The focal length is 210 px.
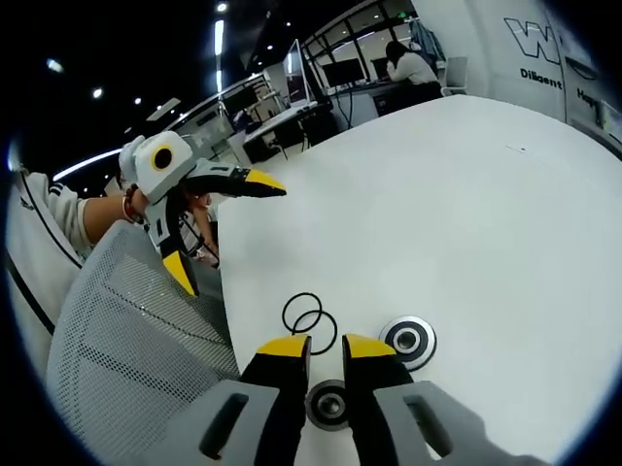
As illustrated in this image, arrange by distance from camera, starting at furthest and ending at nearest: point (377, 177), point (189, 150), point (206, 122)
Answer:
point (206, 122), point (377, 177), point (189, 150)

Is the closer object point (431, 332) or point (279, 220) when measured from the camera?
point (431, 332)

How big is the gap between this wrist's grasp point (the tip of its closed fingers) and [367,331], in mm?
52

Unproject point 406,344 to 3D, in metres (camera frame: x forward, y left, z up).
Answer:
(0.121, -0.061, -0.073)

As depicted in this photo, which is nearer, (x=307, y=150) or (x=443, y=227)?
(x=443, y=227)

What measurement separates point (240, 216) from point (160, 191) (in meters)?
0.231

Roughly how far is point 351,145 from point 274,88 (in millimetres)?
4683

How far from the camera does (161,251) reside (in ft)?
0.524

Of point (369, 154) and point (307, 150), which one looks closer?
point (369, 154)

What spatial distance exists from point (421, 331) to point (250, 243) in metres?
0.275

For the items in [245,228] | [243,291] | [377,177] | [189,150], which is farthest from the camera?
[245,228]

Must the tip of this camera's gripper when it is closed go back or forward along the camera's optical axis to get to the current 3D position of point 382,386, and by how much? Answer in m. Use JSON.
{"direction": "back", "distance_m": 0.066}

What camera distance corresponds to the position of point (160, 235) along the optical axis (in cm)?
16.8

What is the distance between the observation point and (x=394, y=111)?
1.670m

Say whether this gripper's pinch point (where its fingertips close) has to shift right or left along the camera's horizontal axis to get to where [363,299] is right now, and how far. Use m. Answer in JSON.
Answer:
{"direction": "right", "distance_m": 0.037}

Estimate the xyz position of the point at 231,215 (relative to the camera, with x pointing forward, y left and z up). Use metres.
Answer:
(0.436, 0.199, 0.054)

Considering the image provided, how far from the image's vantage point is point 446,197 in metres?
0.230

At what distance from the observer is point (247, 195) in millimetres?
226

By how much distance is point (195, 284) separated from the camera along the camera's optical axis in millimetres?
161

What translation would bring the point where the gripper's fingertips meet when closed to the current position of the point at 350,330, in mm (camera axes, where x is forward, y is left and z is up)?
(39, -23, -17)

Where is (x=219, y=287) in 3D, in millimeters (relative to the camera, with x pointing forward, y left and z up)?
(284, 154, -75)

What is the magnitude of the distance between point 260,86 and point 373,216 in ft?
16.693

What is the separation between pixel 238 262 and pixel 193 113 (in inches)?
214.92

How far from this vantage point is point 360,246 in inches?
9.04

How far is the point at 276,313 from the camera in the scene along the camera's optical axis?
0.673 ft

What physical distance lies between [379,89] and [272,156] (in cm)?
243.6

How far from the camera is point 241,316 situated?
0.219 m
